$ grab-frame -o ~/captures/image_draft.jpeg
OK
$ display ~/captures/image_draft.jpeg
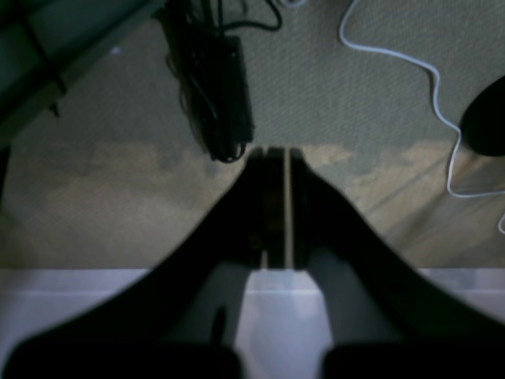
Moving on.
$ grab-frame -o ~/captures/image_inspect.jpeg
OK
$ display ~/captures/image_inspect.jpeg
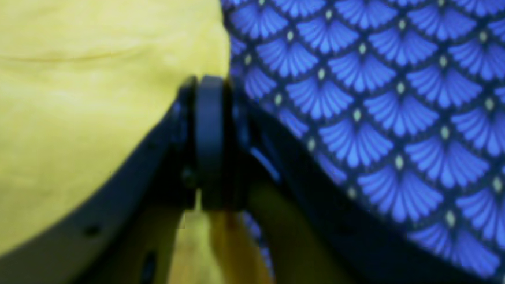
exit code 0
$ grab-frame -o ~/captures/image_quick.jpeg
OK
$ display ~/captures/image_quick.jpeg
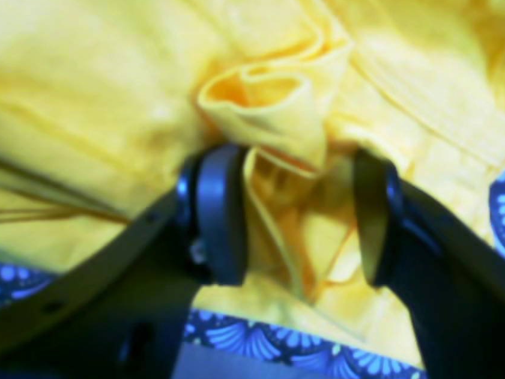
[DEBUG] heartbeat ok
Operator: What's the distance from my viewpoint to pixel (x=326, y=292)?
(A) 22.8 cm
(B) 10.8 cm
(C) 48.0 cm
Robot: B
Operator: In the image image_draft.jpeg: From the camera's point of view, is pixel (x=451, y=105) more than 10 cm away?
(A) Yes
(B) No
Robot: A
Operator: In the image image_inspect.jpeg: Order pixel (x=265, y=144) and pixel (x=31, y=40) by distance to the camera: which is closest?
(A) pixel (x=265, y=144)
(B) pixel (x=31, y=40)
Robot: A
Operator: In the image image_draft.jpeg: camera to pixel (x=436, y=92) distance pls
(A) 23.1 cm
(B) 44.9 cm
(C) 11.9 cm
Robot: A
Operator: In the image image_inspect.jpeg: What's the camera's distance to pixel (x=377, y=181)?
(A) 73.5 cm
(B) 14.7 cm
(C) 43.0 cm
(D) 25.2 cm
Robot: B
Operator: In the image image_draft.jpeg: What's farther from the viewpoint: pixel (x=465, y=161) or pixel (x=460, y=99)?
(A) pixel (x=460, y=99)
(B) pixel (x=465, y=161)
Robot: B
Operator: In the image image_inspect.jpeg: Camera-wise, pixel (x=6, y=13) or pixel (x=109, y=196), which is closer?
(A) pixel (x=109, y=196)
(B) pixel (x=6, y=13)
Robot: A
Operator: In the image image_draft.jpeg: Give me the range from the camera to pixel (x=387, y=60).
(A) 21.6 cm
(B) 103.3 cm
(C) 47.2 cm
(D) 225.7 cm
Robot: A
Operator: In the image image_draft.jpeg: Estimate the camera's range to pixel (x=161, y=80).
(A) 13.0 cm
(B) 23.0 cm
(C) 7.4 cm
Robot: B
